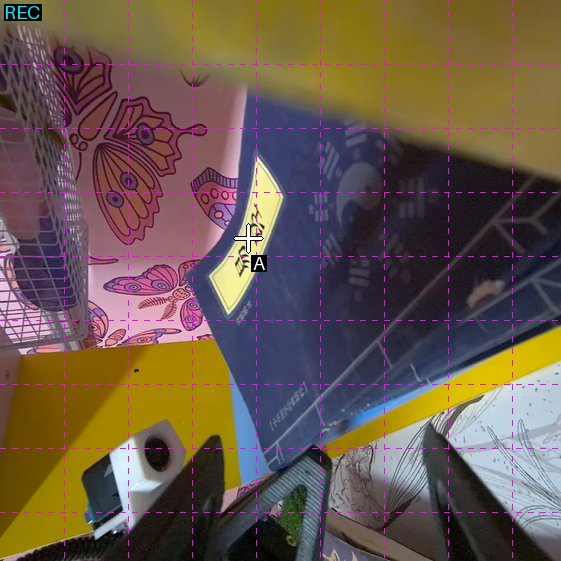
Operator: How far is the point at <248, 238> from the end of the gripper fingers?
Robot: 0.112m
